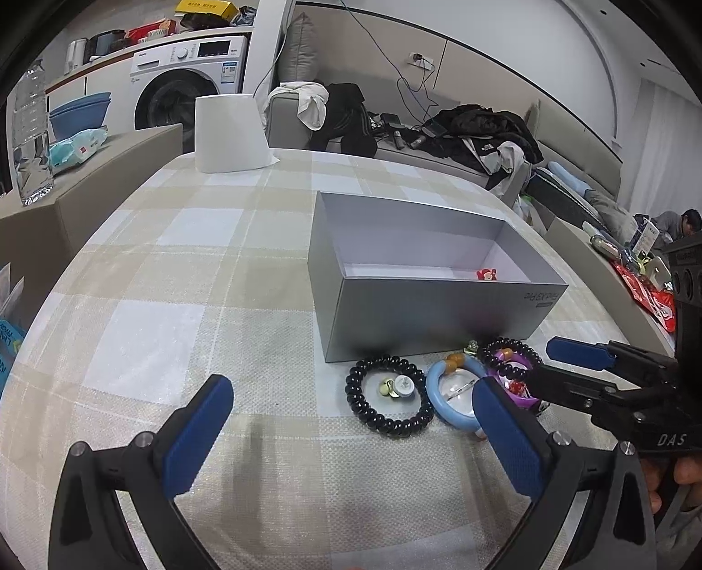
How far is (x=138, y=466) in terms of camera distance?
4.4 cm

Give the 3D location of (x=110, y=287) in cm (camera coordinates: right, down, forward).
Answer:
(-18.8, -0.2, 15.9)

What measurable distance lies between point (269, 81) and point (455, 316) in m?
1.353

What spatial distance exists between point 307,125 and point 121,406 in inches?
43.97

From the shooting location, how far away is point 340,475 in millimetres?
108

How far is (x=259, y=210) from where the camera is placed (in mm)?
283

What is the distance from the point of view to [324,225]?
15.7cm

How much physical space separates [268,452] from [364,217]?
17.1 centimetres

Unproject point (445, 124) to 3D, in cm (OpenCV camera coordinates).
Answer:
(51.7, -89.8, 130.3)

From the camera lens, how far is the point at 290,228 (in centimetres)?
26.4

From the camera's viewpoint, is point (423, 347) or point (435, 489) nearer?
point (435, 489)

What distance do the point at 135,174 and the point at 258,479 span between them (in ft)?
1.551

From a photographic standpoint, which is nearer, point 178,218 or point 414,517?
point 414,517

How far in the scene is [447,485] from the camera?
0.109 m

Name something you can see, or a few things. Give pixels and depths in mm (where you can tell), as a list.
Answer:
- small red charm (486, 275)
- light blue bangle (451, 396)
- water bottle (31, 138)
- black bead bracelet (389, 395)
- grey open box (437, 310): 149 mm
- purple bangle (519, 392)

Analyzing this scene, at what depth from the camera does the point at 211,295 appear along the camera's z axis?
178 millimetres

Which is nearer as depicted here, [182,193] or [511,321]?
[511,321]

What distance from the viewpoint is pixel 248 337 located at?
0.159 m
